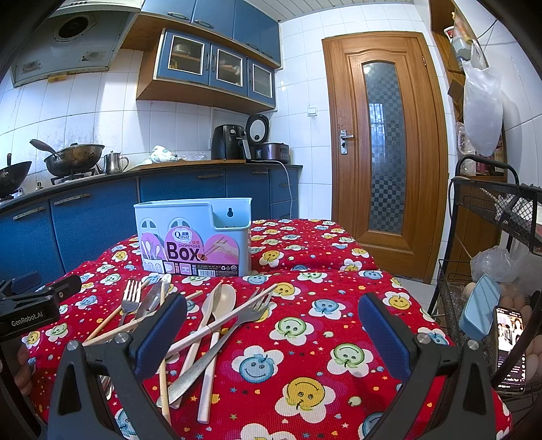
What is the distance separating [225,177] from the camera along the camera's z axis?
1.035m

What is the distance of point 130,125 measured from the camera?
3.075ft

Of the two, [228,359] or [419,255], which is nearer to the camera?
[228,359]

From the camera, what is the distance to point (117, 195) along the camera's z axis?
1.980ft

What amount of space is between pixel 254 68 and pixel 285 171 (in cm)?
92.3

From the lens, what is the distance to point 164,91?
92.6 cm

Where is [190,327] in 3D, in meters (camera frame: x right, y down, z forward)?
(-0.080, 0.091, 0.181)

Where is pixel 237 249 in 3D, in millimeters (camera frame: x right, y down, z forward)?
(-48, 20, 287)

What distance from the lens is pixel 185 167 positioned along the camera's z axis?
830 mm

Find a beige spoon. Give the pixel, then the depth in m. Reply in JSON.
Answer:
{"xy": [222, 305], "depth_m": 0.209}

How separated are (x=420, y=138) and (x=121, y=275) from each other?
5.263ft

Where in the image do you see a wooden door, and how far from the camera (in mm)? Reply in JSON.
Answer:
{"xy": [386, 152], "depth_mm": 1179}

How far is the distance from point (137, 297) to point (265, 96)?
171.8cm

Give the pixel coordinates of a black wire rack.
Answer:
[491, 271]

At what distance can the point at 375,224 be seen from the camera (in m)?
1.361

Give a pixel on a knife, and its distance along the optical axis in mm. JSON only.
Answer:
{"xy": [149, 300], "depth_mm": 213}

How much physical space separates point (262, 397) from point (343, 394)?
0.181 ft

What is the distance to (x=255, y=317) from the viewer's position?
19.7 cm

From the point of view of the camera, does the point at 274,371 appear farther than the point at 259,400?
Yes

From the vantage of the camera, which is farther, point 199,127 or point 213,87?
point 199,127

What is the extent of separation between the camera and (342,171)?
139.0cm
